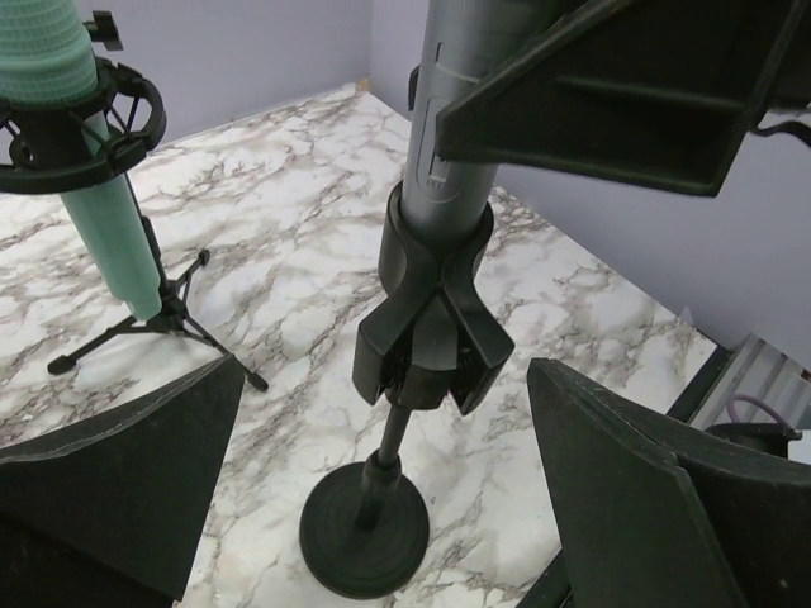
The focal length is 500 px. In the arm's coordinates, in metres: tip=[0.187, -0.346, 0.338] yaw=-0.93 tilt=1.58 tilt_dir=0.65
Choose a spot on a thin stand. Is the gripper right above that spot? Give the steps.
Thin stand: at (364, 528)
Where the gripper would land: (334, 590)
Gap right in the image ≈ 0.019 m
Gap up in the image ≈ 0.043 m
Image right, in the arm's axes = (cos(yaw), sin(yaw)) = (cos(-0.93), sin(-0.93)) = (0.598, -0.802)
Image up, in the arm's axes = (-sin(yaw), cos(yaw)) = (0.802, 0.598)
Move = gap right * image right + gap up * image up = 0.019 * (0.598, -0.802) + 0.043 * (0.802, 0.598) = (0.046, 0.010) m
Goal = tip + move = (0.187, -0.346) + (0.046, 0.010) = (0.233, -0.336) m
Distance to move = sqrt(0.046^2 + 0.010^2) = 0.047 m
Lined up (within 0.02 m)? 0.047 >= 0.02, so no
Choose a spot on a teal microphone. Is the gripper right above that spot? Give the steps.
Teal microphone: at (46, 47)
Where the gripper would land: (334, 590)
Gap right in the image ≈ -0.145 m
Gap up in the image ≈ 0.125 m
Image right, in the arm's axes = (cos(yaw), sin(yaw)) = (cos(-0.93), sin(-0.93)) = (0.598, -0.802)
Image up, in the arm's axes = (-sin(yaw), cos(yaw)) = (0.802, 0.598)
Move = gap right * image right + gap up * image up = -0.145 * (0.598, -0.802) + 0.125 * (0.802, 0.598) = (0.014, 0.191) m
Goal = tip + move = (0.187, -0.346) + (0.014, 0.191) = (0.201, -0.155) m
Distance to move = sqrt(0.014^2 + 0.191^2) = 0.192 m
Lined up (within 0.02 m)? 0.192 >= 0.02, so no
